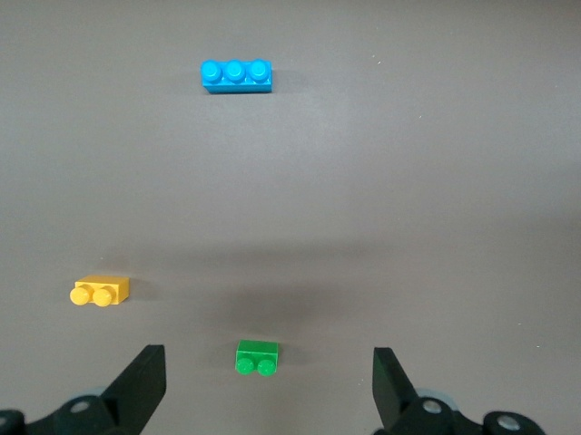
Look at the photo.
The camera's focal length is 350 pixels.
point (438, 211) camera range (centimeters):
54.8
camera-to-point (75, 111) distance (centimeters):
50.8
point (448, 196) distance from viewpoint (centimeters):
54.5
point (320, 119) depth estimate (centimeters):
52.3
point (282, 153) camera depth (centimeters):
52.8
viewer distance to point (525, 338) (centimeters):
58.3
